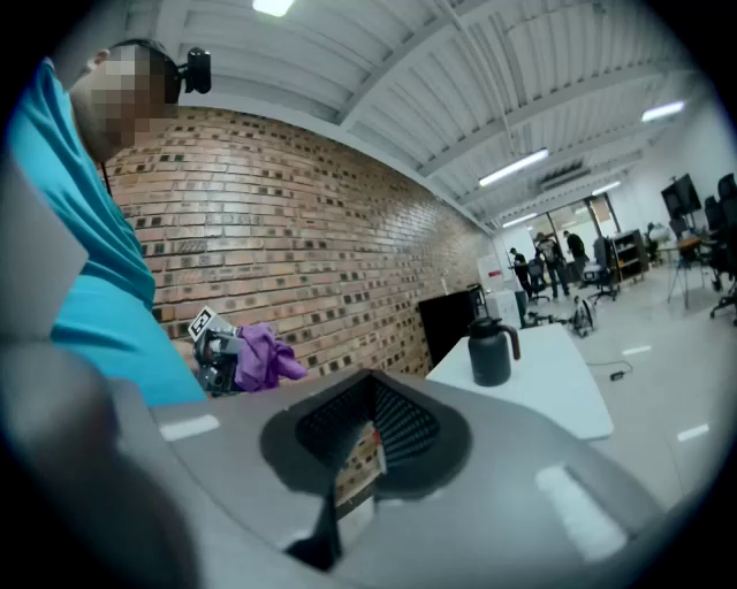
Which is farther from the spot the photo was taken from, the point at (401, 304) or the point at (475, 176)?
point at (475, 176)

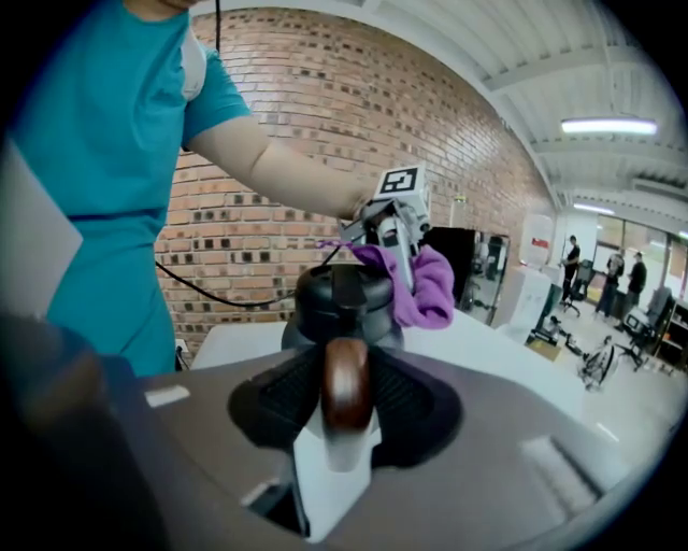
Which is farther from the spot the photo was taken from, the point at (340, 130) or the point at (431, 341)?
point at (340, 130)

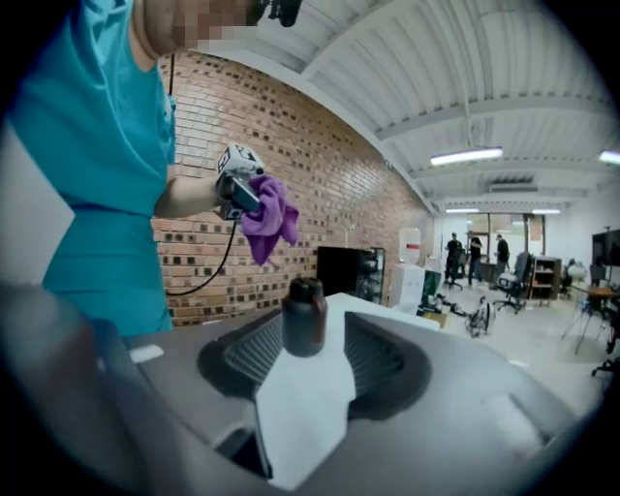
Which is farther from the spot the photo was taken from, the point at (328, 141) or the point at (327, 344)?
point at (328, 141)

